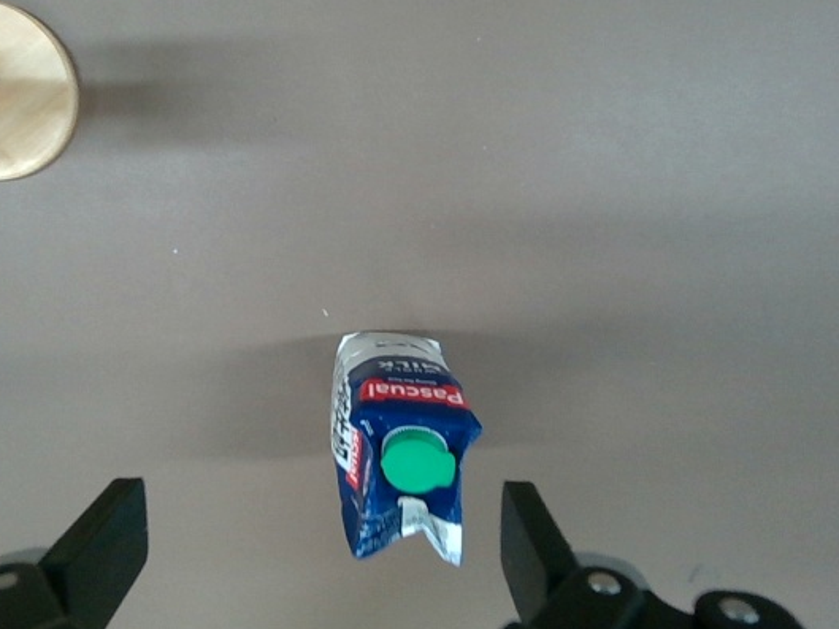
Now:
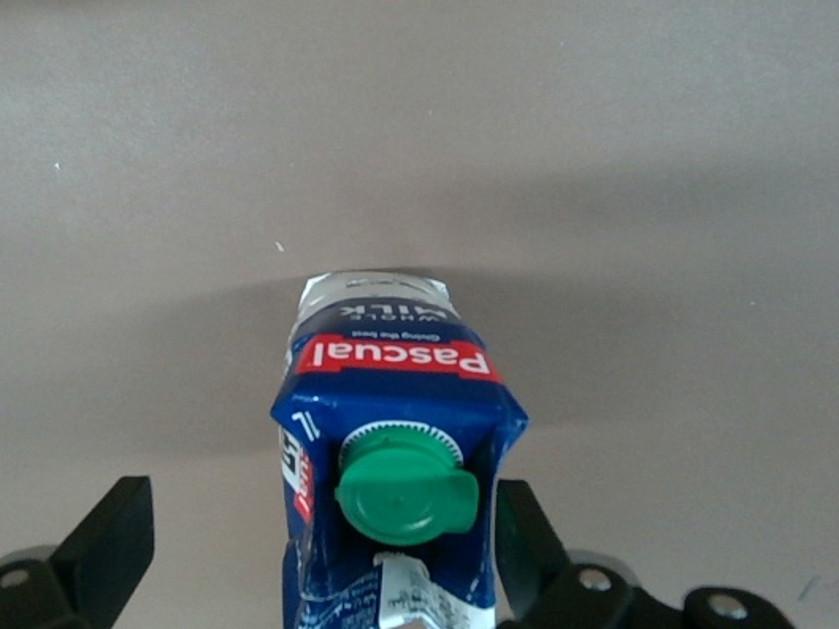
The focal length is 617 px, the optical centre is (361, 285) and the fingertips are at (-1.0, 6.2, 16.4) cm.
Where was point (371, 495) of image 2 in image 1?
[399, 465]
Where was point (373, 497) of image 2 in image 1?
[399, 466]
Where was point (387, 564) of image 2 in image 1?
[405, 504]
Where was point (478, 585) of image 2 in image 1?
[453, 513]
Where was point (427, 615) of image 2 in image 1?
[426, 527]
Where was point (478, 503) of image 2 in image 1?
[454, 470]
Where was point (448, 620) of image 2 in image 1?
[436, 532]
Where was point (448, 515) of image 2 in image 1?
[438, 476]
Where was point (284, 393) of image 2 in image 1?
[354, 410]
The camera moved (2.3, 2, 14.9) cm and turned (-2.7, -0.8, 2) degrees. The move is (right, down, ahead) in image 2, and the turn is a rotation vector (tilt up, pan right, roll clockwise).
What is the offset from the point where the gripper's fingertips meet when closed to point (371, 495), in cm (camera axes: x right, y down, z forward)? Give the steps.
Match in image 1: (399, 465)
Lens distortion: small
Without the rotation = (399, 465) rotated by (2.7, 0.8, -2) degrees = (413, 432)
Parallax in y = 432 - 495 = -63 px
Pixels from centre = 432 - 285 = 147 px
Depth = (focal length * move down - pixels from centre * move ahead) / parallax = (617 * 2 - 147 * 14.9) / (-63) = (1234 - 2190.3) / (-63) = -956.3 / (-63) = 15.2 cm
Right of the camera = (x - centre x) * depth / focal length = (371 - 361) * 15.2 / 617 = 0.2 cm
Down from the camera = (y - centre y) * depth / focal length = (495 - 285) * 15.2 / 617 = 5.2 cm
Offset = (right, down, depth) - fingertips = (0.2, 5.2, 15.2) - (-1.0, 6.2, 16.4) = (1.2, -1.0, -1.2) cm
Would the fingertips close on that exact spot? maybe
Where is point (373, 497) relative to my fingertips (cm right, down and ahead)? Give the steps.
Match in image 1: (399, 466)
Lens distortion: small
Without the rotation = (399, 466) rotated by (2.7, 0.8, -2) degrees = (413, 433)
Parallax in y = 433 - 497 = -64 px
Pixels from centre = 433 - 285 = 148 px
Depth = (focal length * move down - pixels from centre * move ahead) / parallax = (617 * 2 - 148 * 14.9) / (-64) = (1234 - 2205.2) / (-64) = -971.2 / (-64) = 15.2 cm
Right of the camera = (x - centre x) * depth / focal length = (373 - 361) * 15.2 / 617 = 0.3 cm
Down from the camera = (y - centre y) * depth / focal length = (497 - 285) * 15.2 / 617 = 5.2 cm
Offset = (right, down, depth) - fingertips = (0.3, 5.2, 15.2) - (-1.0, 6.2, 16.4) = (1.3, -1.0, -1.2) cm
Would the fingertips close on that exact spot? maybe
